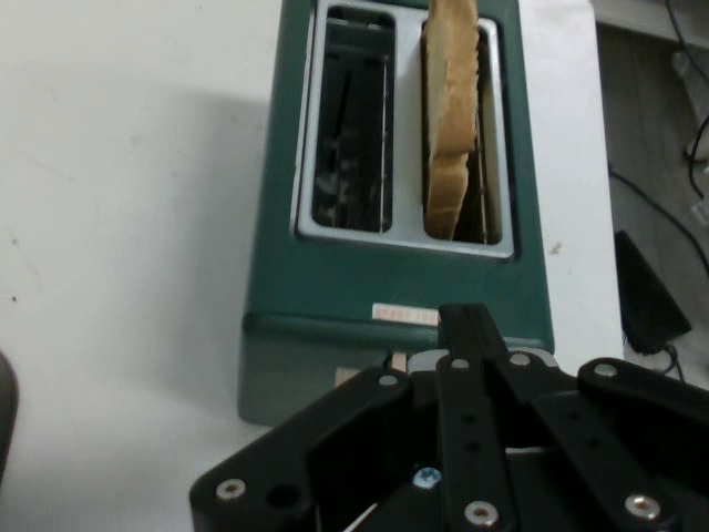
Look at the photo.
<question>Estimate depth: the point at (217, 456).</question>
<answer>37.8 centimetres</answer>
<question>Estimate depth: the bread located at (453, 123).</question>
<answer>26.0 centimetres</answer>
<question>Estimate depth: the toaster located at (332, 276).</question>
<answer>26.4 centimetres</answer>
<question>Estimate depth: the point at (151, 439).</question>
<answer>37.6 centimetres</answer>
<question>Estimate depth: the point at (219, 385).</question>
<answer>39.6 centimetres</answer>
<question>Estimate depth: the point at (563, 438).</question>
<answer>11.2 centimetres</answer>
